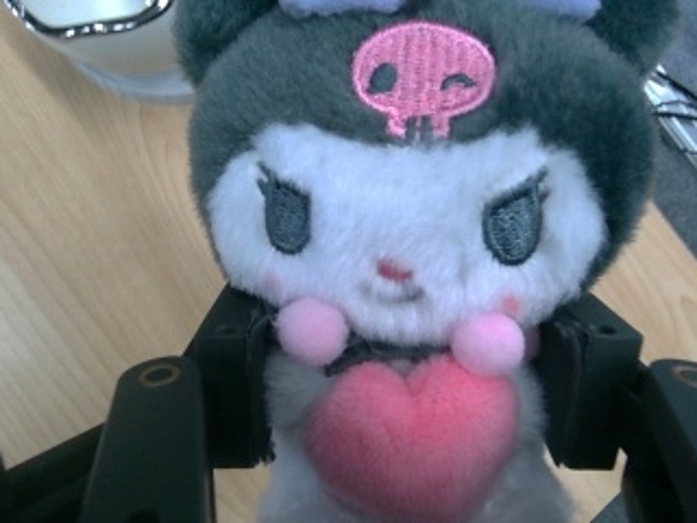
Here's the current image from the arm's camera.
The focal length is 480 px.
Query: What's the camera depth reading for the spot at x=441, y=317, in m? Digits only.
Result: 0.071
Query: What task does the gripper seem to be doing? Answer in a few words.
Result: Grasping a plush toy
Query: Could you work out the distance between the spot at x=312, y=419 and the spot at x=367, y=458, in m? Digits only.
Result: 0.011
Query: Tell me if the plush toy at x=404, y=271 is farther away than the spot at x=5, y=447. Yes or no?
Result: No
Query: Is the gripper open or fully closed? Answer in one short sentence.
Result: The gripper is partly open, with its jaws on either side of a plush toy.
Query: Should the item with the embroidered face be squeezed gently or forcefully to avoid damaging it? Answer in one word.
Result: Gently
